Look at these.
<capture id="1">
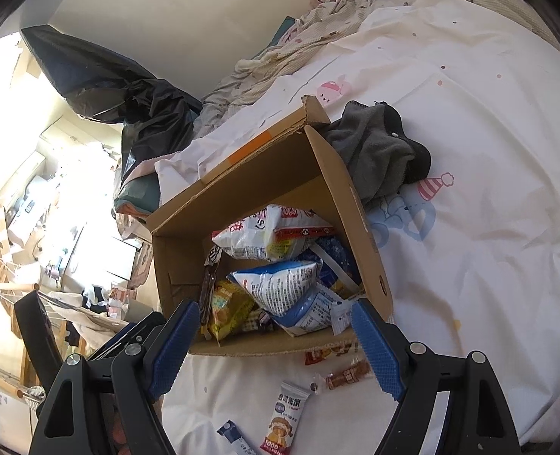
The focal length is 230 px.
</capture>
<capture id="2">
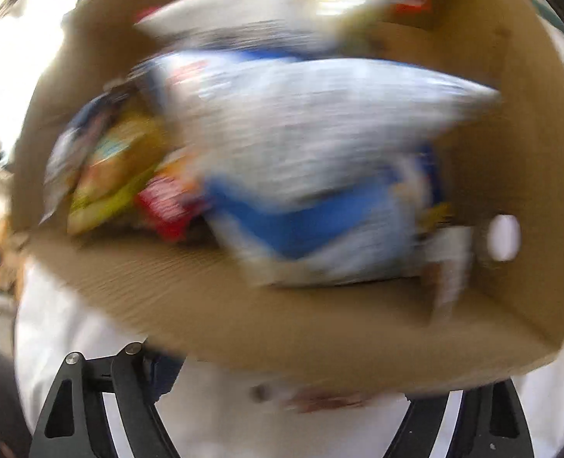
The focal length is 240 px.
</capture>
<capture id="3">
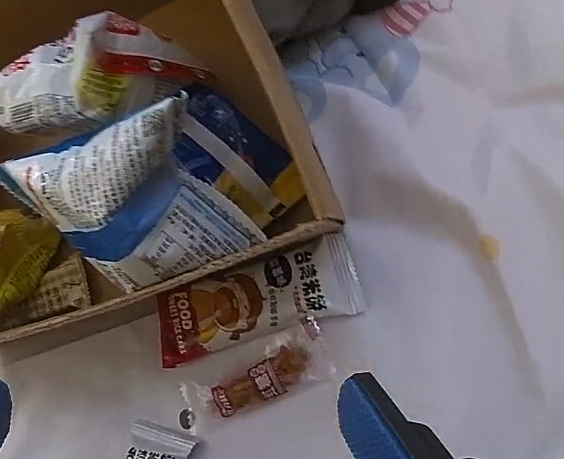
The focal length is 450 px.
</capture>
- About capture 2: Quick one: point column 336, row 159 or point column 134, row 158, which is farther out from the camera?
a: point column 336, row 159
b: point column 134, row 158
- b
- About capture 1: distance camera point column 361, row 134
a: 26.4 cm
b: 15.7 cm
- a
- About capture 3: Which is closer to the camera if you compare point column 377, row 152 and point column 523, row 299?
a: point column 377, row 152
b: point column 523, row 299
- b
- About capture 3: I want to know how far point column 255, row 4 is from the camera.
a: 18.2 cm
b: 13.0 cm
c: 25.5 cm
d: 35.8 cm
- c
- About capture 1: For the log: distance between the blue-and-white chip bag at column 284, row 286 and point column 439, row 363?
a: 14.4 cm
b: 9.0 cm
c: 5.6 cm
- a
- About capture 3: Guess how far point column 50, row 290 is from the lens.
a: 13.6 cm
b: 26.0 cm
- b
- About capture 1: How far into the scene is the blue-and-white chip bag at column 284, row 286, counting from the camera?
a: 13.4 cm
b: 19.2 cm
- b
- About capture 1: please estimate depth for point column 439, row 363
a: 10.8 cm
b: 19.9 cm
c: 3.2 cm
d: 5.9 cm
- d
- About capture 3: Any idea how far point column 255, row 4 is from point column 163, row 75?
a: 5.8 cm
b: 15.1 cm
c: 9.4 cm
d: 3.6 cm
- c
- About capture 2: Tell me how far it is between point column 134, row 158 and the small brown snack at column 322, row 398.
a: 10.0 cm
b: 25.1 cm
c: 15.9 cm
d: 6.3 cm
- c
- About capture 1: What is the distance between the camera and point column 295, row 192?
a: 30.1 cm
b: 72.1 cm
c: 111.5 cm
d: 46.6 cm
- a
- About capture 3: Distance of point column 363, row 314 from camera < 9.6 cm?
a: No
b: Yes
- a
